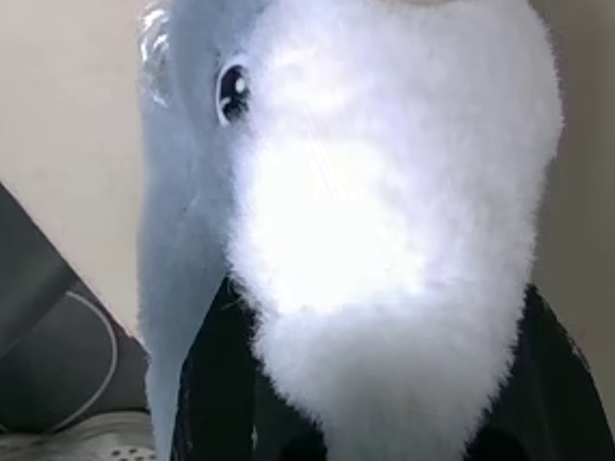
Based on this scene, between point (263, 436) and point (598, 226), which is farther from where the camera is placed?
point (598, 226)

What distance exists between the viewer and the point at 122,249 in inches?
5.56

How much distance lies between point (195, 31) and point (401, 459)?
5.0 centimetres

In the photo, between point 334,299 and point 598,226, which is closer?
point 334,299

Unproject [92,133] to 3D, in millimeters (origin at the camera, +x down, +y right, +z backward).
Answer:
(-16, -34, -135)

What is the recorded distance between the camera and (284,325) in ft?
0.263

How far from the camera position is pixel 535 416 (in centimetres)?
8.2

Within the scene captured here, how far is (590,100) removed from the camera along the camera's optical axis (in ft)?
0.420

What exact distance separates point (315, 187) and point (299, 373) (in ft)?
0.056

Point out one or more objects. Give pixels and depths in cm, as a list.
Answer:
- small grey-white plush charm (373,141): 7.5 cm

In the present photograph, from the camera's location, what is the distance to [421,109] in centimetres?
7.5

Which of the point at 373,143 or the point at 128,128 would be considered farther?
the point at 128,128

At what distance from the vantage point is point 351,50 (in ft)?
0.246

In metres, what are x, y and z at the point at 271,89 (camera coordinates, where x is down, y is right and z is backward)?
(-0.013, -0.003, -0.077)

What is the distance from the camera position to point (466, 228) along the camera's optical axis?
0.077m

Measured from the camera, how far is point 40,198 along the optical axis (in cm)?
13.9

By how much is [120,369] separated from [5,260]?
2.732ft
